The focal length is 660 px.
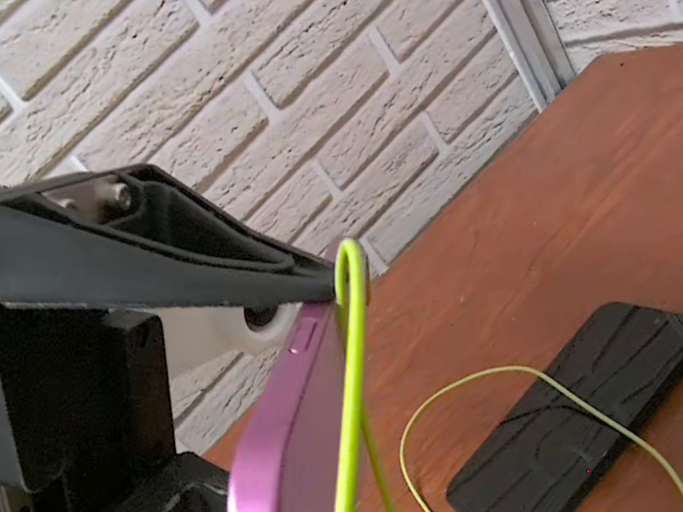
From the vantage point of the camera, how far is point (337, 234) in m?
0.675

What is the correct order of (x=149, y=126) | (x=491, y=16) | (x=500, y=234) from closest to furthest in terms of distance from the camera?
1. (x=500, y=234)
2. (x=149, y=126)
3. (x=491, y=16)

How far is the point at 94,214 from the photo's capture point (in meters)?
0.169

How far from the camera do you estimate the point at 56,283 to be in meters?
0.148

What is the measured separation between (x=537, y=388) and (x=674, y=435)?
8.2 centimetres

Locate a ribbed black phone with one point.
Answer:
[576, 432]

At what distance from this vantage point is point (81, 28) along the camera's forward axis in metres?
0.572

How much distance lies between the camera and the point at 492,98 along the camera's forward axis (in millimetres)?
730

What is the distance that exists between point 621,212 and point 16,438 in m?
0.398

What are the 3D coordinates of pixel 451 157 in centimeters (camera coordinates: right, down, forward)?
(11.5, -8.9, 71.8)

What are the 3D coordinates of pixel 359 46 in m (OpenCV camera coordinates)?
(0.016, -0.178, 0.668)

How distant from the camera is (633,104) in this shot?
54.9 centimetres

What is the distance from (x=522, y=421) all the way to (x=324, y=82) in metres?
0.401

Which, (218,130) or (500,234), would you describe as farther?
(218,130)

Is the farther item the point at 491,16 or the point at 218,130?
the point at 491,16

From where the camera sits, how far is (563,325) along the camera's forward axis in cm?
39.7

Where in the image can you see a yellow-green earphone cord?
(354, 465)

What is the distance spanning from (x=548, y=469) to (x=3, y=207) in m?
0.266

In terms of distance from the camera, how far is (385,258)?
2.295ft
